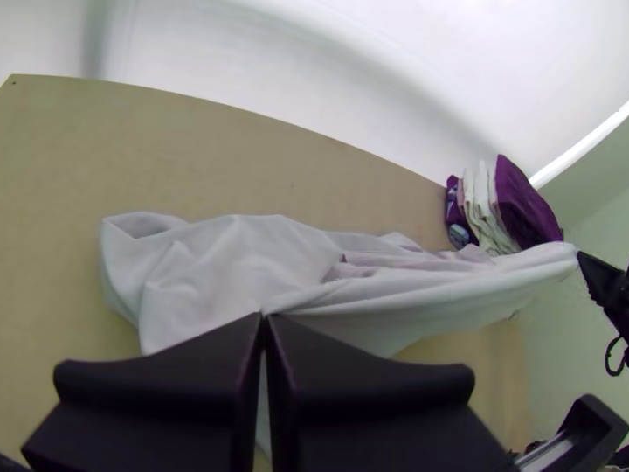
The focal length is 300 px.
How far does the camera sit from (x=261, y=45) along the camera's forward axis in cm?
42.4

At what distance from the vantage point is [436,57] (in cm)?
46.8

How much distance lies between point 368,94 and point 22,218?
1.951 feet

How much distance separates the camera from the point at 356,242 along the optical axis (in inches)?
15.87

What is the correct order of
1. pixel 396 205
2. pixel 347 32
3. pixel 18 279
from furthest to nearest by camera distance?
pixel 396 205 → pixel 347 32 → pixel 18 279

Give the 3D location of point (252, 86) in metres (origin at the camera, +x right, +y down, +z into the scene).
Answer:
(-0.104, -0.273, 0.493)

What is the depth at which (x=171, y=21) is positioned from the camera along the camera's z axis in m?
0.343

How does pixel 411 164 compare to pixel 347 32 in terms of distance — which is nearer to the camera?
pixel 347 32

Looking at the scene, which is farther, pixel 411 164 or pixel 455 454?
pixel 411 164

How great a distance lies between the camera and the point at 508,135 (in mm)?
672

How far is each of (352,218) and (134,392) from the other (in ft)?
1.442

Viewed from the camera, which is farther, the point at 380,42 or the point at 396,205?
the point at 396,205

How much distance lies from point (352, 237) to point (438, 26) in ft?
1.353

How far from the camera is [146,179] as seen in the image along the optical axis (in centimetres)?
30.9

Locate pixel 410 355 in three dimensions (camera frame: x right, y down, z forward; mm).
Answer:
(145, 170, 401)

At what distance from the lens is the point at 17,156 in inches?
8.69

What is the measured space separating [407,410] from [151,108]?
453mm

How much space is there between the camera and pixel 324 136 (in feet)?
1.733

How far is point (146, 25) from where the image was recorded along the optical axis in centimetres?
33.4

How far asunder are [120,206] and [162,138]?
0.120 metres

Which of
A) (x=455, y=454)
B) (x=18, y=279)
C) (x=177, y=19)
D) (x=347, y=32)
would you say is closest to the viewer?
(x=455, y=454)

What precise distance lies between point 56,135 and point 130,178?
132 mm

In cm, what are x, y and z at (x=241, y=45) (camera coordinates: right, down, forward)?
(-10.6, -31.6, 41.5)
